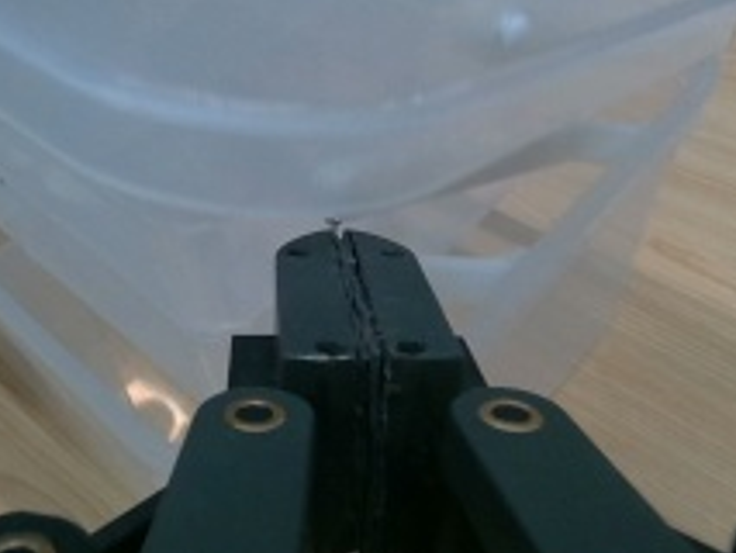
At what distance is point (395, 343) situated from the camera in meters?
0.088

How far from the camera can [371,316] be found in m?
0.095

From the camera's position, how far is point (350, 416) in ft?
0.283

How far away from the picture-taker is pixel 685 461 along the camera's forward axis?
0.241 meters

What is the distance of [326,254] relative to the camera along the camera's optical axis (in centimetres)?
12.5

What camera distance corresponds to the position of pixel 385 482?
0.086 m

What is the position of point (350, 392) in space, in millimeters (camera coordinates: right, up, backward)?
(-2, -13, -86)

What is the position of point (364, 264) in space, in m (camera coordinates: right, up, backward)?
(-0.001, 0.002, -0.116)

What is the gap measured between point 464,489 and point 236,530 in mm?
24

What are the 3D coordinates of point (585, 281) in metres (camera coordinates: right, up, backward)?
(0.063, -0.001, -0.233)

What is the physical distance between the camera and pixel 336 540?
3.42 inches

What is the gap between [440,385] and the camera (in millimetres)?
86

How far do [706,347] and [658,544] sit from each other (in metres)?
0.225

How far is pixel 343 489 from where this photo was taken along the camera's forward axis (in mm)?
87

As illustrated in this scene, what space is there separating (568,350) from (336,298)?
0.164 m

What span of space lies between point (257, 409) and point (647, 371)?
0.212m
